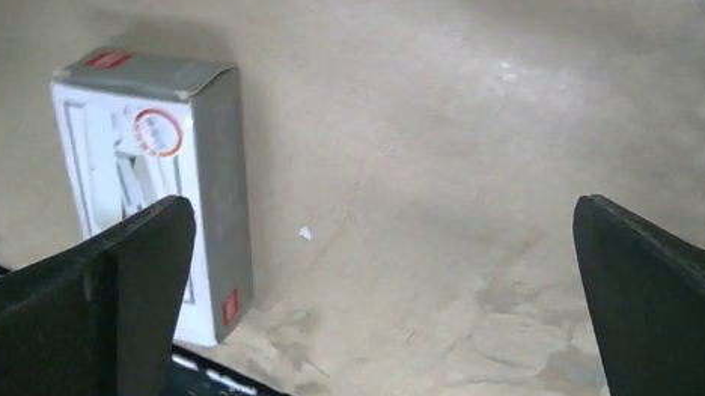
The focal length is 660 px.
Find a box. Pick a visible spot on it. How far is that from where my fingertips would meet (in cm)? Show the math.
Where the fingertips would meet: at (383, 210), depth ≈ 15.0 cm
Box: at (145, 106), depth ≈ 21.0 cm
Ahead = object depth − fingertip depth = 21.0 − 15.0 = 6.0 cm
Right of the fingertips ≈ -7.7 cm
Down from the fingertips ≈ -2.7 cm
Total distance = √(ahead² + right² + down²) = √(6.0² + (-7.7)² + (-2.7)²) = 10.1 cm
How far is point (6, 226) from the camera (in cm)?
30.6
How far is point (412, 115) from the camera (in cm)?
22.7
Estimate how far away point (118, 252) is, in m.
0.108
